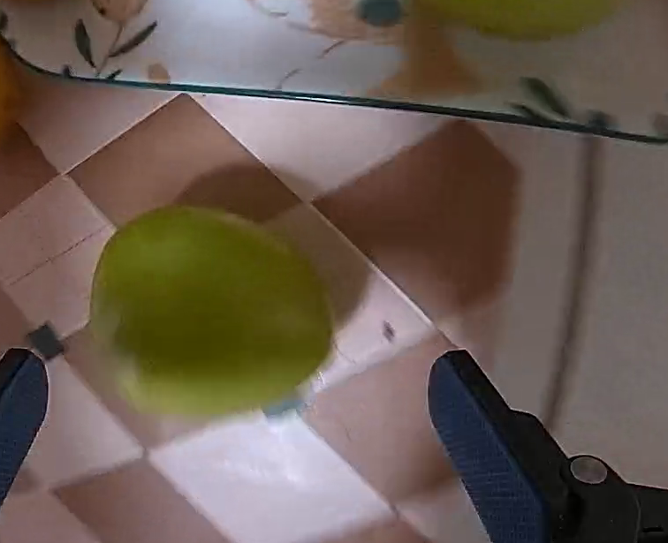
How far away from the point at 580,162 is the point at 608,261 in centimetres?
3.0

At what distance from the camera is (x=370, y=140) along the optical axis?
152 mm

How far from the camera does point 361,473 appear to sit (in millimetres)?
161

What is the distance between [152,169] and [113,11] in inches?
2.09

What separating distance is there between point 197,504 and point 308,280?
0.317 ft

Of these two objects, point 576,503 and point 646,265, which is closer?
point 576,503

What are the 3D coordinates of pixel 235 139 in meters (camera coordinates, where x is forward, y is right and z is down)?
(0.157, -0.029, -0.039)

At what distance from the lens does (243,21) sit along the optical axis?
14.3cm

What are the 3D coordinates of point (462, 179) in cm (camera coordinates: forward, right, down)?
(15.0, 3.7, -2.5)

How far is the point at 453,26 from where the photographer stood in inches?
5.39

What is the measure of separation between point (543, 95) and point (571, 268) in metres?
0.05

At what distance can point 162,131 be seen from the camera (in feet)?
0.52

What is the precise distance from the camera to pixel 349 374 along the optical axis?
0.521ft

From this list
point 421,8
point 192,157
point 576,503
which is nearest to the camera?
point 576,503

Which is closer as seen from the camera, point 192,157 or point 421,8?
point 421,8

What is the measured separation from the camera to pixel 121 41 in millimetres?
141

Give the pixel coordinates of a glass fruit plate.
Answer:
(329, 91)

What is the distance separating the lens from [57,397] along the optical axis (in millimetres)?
172

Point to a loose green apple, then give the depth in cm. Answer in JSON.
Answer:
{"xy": [209, 312], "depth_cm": 11.4}
